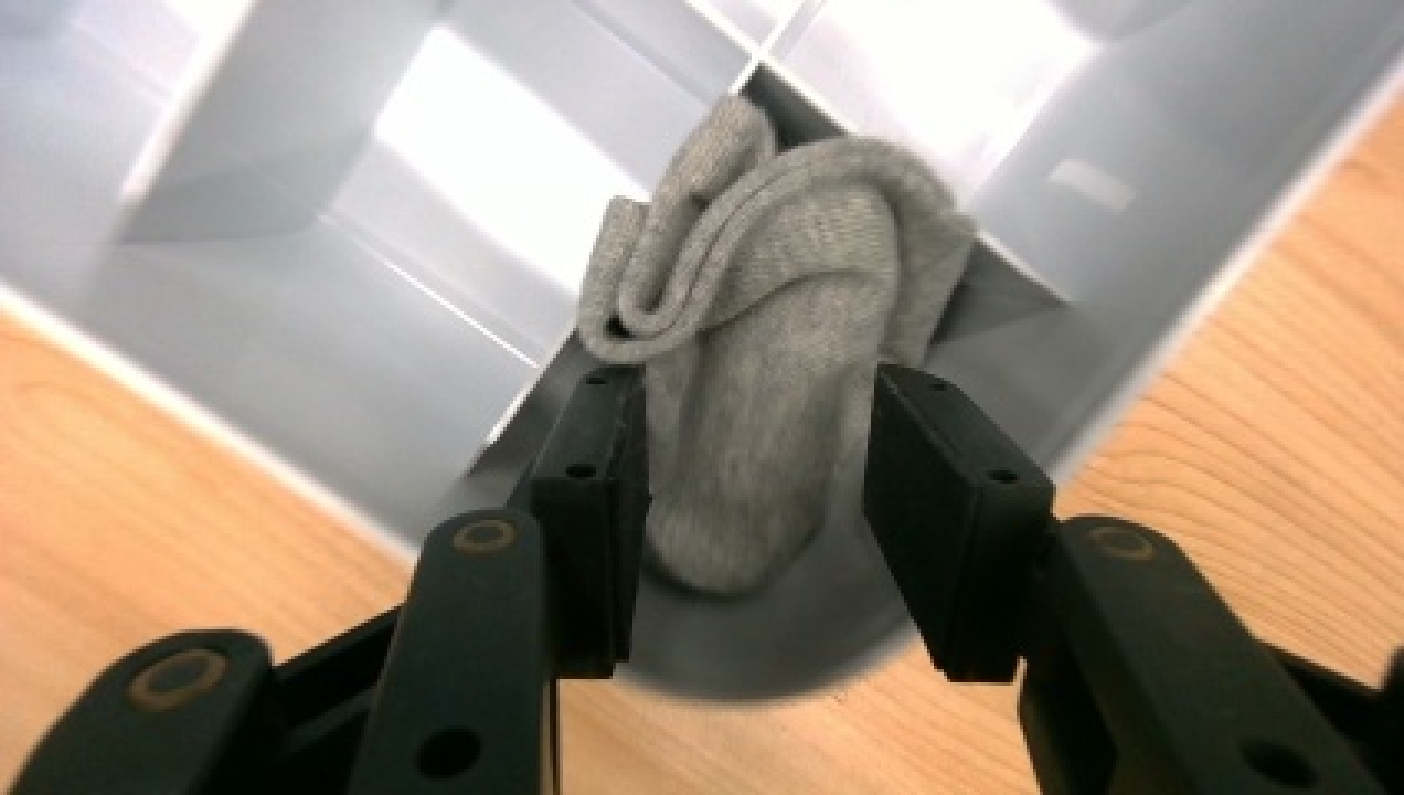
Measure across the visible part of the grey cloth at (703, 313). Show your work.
Actual size ≈ 4.2 cm
Endpoints: (595, 248), (865, 410)
Apparent size = √((865 − 595)² + (410 − 248)²) = 315 px
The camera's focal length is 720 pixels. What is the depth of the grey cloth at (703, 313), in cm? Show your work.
Depth = focal length × actual size ÷ apparent size = 720 × 4.2 ÷ 315 = 9.6 cm
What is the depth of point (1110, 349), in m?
0.095
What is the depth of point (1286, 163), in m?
0.087
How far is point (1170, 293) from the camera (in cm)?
9.1
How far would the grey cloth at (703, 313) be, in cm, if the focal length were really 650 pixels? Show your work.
Depth = focal length × actual size ÷ apparent size = 650 × 4.2 ÷ 315 = 8.7 cm
